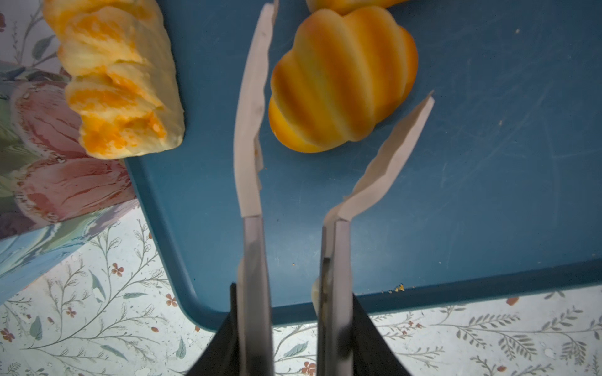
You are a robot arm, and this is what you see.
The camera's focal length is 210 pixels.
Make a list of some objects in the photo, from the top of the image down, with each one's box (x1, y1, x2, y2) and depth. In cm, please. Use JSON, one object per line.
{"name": "blue tray", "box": [127, 0, 602, 329], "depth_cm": 14.3}
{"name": "orange striped bread roll", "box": [43, 0, 184, 159], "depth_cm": 12.8}
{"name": "orange striped bread roll", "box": [269, 7, 418, 153], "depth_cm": 9.9}

